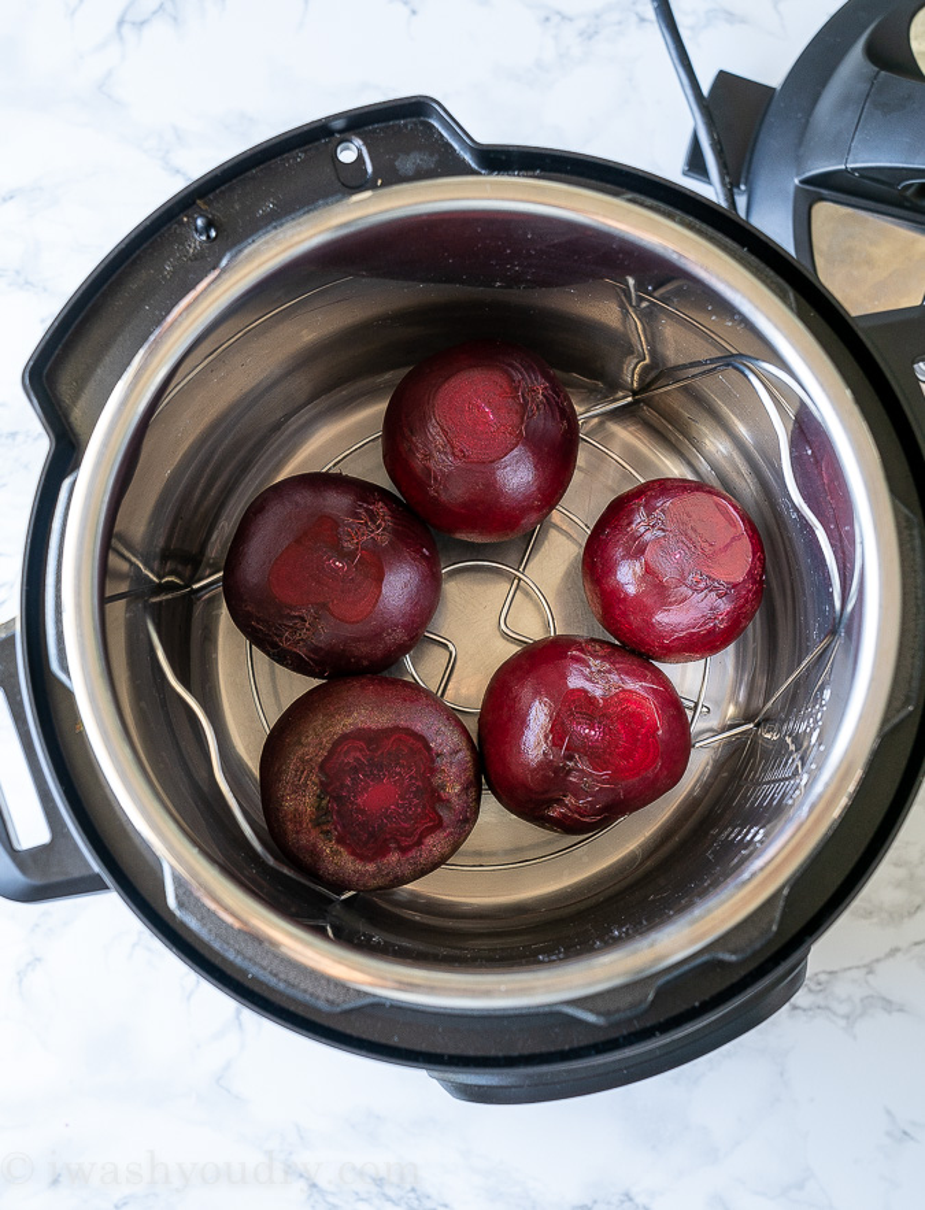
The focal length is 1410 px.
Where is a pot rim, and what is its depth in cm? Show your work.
Location: (487, 979)
Edges: (76, 485), (877, 718)
Size in the image = sqrt((877 - 76)**2 + (718 - 485)**2) = 834 px
True size ~ 24.1 cm
Distance from the camera = focal length * true size / size in the image = 1410 * 24.1 / 834 = 40.7 cm
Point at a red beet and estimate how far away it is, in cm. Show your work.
Location: (370, 781)
Edges: (261, 776), (480, 789)
Size in the image = sqrt((480 - 261)**2 + (789 - 776)**2) = 219 px
True size ~ 7.1 cm
Distance from the camera = focal length * true size / size in the image = 1410 * 7.1 / 219 = 45.7 cm
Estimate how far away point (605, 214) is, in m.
0.416
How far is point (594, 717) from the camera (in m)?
0.462
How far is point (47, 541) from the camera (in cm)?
43.2
